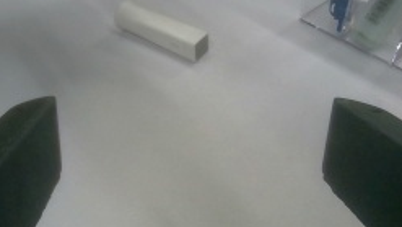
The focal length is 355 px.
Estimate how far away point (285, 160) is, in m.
0.212
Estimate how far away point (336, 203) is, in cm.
19.0
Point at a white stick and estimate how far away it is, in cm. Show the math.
Pixel: (160, 31)
Opposite edges: (156, 45), (167, 17)
Size in the image = √((167 − 156)² + (45 − 17)²) = 30 px
True size ≈ 2.4 cm
Distance from the camera = focal length × true size / size in the image = 355 × 2.4 / 30 = 28.4 cm
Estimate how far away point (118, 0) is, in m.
0.372
